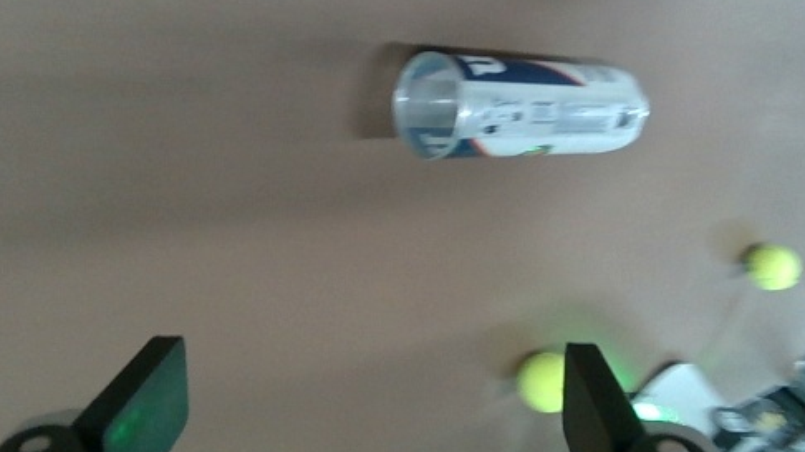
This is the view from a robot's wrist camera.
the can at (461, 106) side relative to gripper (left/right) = right
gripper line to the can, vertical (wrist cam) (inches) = up: 2.3
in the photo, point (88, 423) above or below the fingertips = below
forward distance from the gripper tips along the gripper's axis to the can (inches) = 10.4
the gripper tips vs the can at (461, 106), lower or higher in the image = lower
